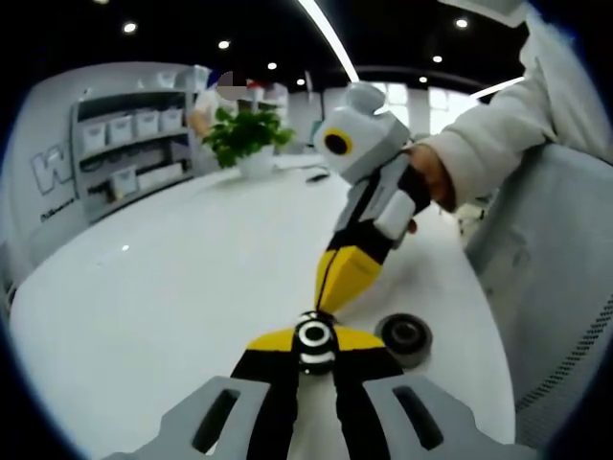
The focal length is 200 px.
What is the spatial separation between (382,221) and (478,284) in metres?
0.155

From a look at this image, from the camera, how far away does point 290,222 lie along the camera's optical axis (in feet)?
1.107

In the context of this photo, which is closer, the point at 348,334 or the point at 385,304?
the point at 348,334

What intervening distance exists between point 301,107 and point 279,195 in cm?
490.1

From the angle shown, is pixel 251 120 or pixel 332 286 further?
pixel 251 120

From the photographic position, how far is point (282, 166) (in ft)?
3.421

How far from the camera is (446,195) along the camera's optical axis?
7.19 inches

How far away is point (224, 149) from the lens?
26.14 inches

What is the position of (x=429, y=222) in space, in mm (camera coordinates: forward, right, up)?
(309, 204, 23)

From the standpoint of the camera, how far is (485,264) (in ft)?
0.651

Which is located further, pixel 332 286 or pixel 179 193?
pixel 179 193

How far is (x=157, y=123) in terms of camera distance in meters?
1.431

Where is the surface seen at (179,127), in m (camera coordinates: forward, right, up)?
(1.689, -1.463, 1.201)

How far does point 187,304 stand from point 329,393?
15.6 cm

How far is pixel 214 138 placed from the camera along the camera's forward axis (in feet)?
2.066

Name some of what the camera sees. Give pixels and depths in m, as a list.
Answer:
- potted plant [243,140]: 0.653 m

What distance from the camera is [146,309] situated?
0.512 ft

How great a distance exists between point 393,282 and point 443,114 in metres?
5.702
